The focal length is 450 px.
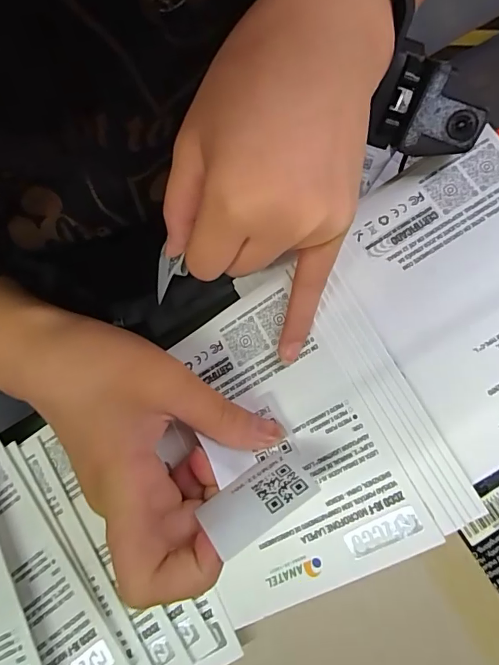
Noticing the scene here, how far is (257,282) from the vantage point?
0.202m

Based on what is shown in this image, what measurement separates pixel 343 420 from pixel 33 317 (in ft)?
0.428

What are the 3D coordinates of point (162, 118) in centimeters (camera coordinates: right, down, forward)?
(-3.9, -9.5, 20.0)

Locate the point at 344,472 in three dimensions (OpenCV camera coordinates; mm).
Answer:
(37, 55, 177)

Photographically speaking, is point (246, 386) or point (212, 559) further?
point (246, 386)

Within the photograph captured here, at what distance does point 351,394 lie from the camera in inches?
7.05

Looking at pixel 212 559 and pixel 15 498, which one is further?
pixel 15 498

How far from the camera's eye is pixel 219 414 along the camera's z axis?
174 millimetres

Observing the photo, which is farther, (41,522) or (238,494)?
(41,522)

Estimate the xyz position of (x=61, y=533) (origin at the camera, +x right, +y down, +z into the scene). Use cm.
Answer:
(-8.2, 8.8, 19.7)

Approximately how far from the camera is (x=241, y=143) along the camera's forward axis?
0.137 meters

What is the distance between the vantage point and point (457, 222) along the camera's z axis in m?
0.191

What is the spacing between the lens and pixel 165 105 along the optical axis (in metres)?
0.195

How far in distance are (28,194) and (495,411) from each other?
25.1cm

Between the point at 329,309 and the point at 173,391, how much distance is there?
0.072m

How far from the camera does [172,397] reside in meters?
0.166

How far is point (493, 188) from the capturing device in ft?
0.625

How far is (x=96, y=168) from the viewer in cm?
22.7

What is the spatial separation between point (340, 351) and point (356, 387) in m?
0.016

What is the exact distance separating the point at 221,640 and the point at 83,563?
0.220 ft
